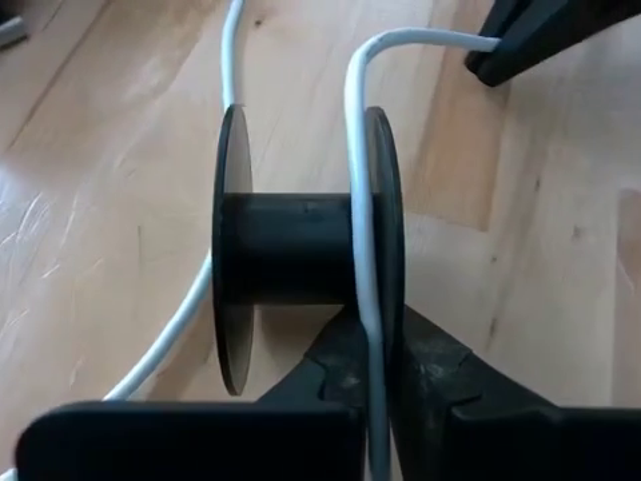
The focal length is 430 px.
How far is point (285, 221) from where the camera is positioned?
108mm

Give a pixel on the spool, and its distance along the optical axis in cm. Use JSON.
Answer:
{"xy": [385, 254], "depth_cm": 9.2}

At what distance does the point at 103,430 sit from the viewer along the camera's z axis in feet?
0.116

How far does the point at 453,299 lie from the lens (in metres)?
0.137

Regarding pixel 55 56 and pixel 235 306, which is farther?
pixel 55 56

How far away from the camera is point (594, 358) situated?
130 millimetres

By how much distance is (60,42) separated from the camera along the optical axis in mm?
180

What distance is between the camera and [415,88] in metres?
0.173

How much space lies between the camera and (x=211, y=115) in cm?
16.6

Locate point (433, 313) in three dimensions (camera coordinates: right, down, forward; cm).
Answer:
(3.6, 2.3, 13.5)

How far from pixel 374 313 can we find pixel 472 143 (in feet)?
0.334

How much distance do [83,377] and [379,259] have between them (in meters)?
0.095

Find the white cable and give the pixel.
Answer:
[361, 201]

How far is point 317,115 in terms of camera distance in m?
0.167

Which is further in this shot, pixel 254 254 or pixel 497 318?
pixel 497 318

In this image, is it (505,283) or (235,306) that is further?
(505,283)

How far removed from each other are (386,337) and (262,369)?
0.182ft

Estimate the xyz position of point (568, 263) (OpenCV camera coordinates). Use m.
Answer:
(0.083, 0.008, 0.143)

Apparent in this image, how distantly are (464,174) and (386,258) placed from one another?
0.081 m
